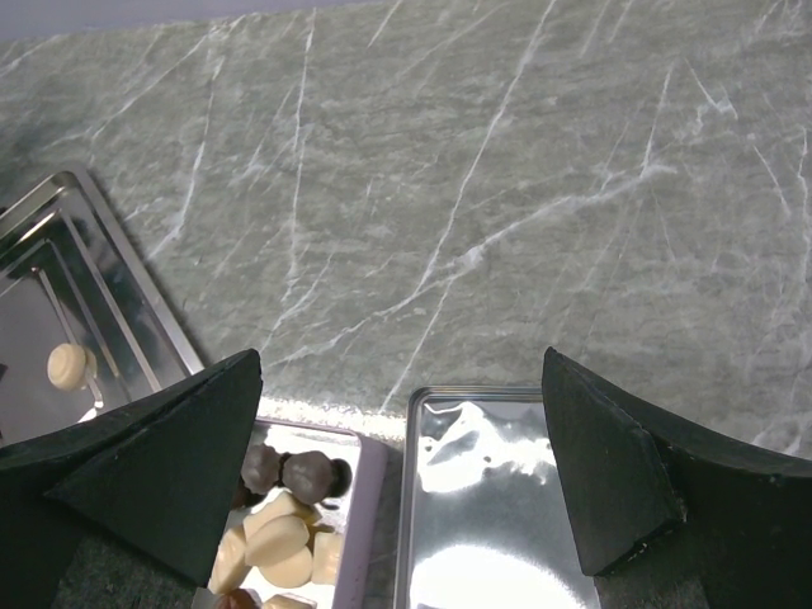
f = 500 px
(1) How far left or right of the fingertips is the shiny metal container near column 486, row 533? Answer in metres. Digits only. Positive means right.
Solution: +0.046
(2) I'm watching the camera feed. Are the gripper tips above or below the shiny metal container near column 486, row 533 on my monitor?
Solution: above
